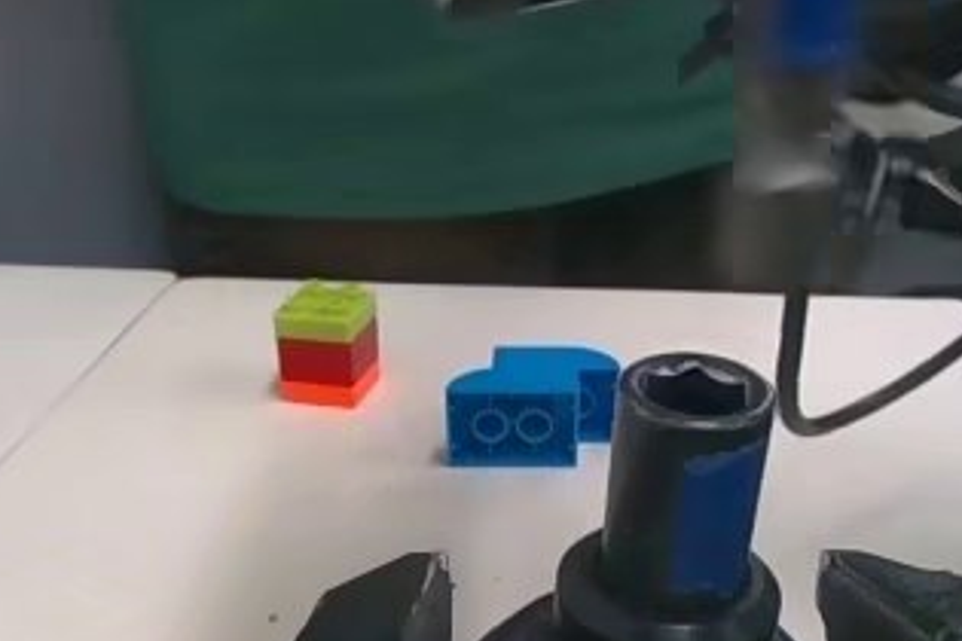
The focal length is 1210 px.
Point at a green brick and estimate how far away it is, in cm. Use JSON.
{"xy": [325, 312], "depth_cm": 46.9}
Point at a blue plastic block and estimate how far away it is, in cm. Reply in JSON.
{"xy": [514, 419], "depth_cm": 42.5}
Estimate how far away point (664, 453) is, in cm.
7.4
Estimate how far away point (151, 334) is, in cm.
54.8
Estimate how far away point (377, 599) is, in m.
0.082
